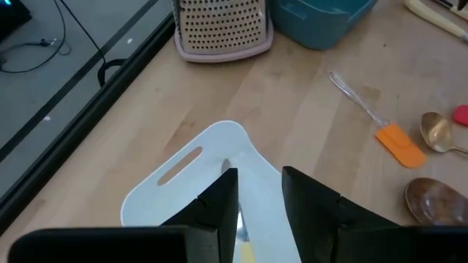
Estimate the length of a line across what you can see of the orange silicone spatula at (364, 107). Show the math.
Real size ~ 17.2 cm
Edge pixels: (330, 72), (419, 165)
Apparent size = sqrt((419 - 330)**2 + (165 - 72)**2) = 129 px
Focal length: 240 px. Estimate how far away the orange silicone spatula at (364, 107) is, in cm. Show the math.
Depth = focal length * real size / apparent size = 240 * 17.2 / 129 = 32.0 cm
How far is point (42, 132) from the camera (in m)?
1.40
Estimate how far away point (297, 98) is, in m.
0.34
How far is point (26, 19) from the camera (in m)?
1.82
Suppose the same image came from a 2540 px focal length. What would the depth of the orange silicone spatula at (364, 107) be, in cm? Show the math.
Depth = focal length * real size / apparent size = 2540 * 17.2 / 129 = 338.7 cm
